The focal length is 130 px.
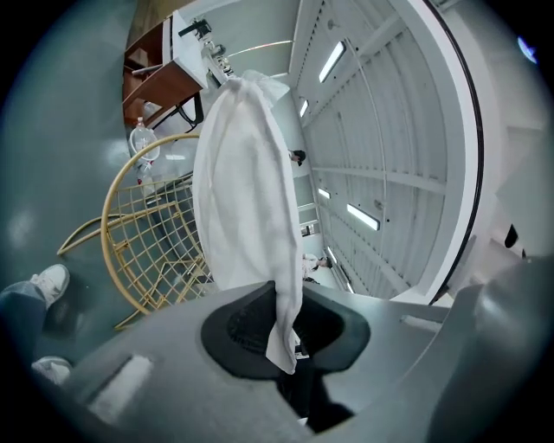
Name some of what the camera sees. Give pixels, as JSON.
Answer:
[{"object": "gold wire chair", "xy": [146, 226]}, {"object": "pale fabric", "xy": [241, 200]}]

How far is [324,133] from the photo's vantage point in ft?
11.748

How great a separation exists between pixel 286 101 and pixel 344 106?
3.311 meters

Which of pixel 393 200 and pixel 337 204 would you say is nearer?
pixel 393 200

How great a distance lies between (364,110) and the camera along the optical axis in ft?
5.460

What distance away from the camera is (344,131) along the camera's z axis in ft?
8.441

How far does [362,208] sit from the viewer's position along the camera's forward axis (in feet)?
9.557

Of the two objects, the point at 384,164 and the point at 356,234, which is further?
the point at 356,234

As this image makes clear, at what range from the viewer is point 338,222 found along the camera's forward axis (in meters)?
4.647

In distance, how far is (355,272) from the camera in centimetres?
407.4

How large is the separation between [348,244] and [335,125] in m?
3.791

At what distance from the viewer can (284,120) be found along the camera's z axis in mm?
4597

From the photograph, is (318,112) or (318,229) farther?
(318,229)

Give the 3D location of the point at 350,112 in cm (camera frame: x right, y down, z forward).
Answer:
(150.9, -223.3, 208.7)

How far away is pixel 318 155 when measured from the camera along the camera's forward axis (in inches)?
185.73

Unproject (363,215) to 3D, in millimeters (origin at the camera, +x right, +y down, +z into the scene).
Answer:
(1755, -64, 2427)

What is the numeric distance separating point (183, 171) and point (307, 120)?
4.717m

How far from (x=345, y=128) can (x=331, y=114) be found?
719 millimetres
